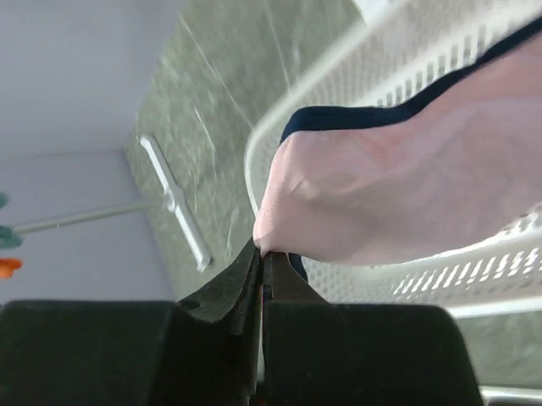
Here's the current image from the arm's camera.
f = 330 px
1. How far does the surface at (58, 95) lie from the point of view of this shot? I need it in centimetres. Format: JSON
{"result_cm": 74}
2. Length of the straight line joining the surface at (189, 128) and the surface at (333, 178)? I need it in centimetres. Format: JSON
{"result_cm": 60}
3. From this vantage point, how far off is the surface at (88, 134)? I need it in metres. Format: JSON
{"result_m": 0.93}
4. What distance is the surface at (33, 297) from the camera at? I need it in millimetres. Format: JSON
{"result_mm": 807}
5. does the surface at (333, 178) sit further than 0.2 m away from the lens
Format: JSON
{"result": false}
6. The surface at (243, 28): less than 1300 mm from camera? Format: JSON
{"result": true}
